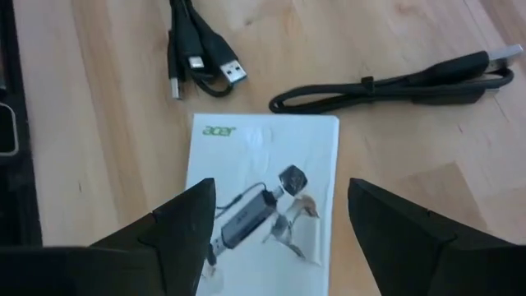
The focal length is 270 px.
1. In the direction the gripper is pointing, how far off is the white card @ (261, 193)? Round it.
Roughly 3 cm
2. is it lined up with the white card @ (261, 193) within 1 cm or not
Nope
